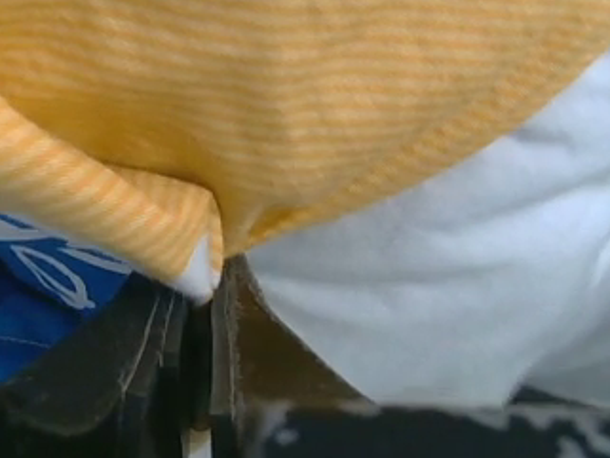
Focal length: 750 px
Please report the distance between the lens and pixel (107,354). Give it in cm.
Around 8.8 centimeters

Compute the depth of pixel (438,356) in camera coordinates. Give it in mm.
Around 166 millimeters

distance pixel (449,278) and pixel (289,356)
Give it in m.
Around 0.072 meters

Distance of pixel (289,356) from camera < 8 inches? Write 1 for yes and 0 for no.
1

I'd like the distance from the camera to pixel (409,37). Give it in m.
Around 0.108 meters

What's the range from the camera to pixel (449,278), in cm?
Around 15.5 centimeters

